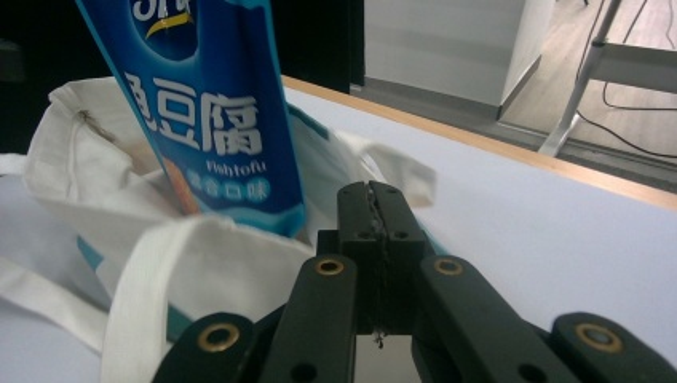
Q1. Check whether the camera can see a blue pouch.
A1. yes

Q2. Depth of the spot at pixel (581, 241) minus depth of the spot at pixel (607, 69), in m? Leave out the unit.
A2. -1.04

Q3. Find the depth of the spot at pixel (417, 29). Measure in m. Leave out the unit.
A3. 1.62

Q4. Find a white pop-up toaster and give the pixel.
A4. no white pop-up toaster visible

